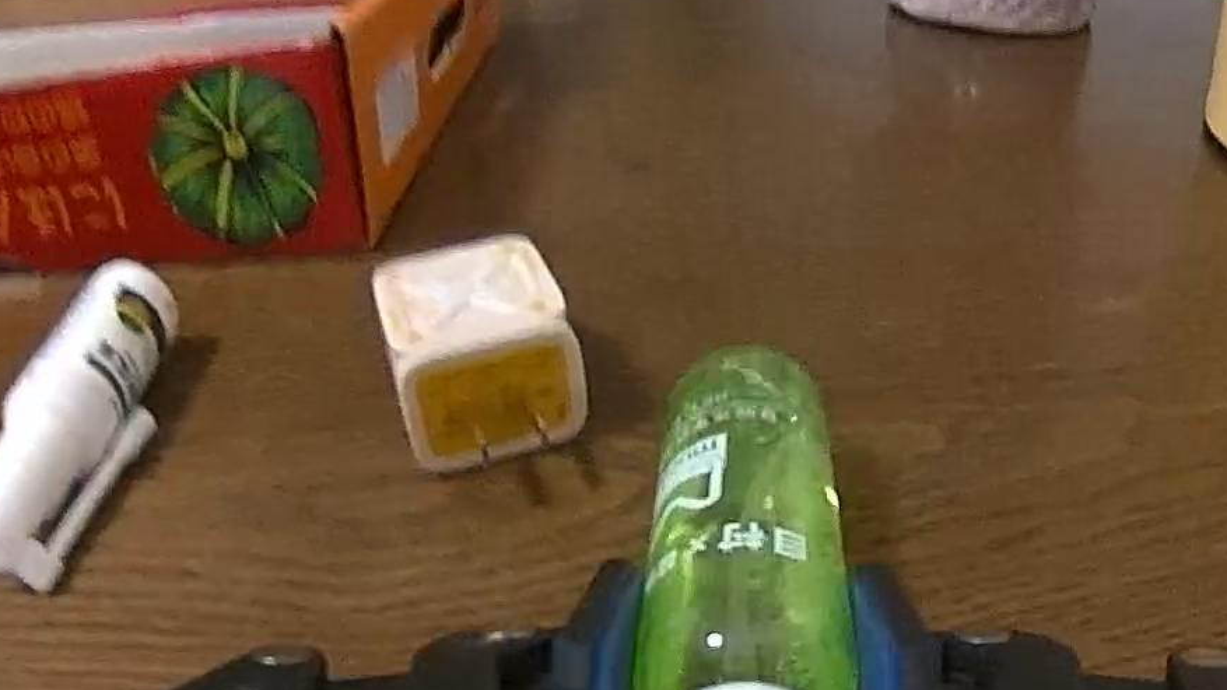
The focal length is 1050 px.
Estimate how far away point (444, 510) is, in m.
0.21
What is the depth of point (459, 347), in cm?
20.8
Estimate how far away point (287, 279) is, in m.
0.29
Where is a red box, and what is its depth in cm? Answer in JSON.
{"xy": [100, 158], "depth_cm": 27.6}
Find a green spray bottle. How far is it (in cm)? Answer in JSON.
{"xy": [750, 522], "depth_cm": 13.5}
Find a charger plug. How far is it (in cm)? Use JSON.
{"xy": [480, 354], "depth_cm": 21.0}
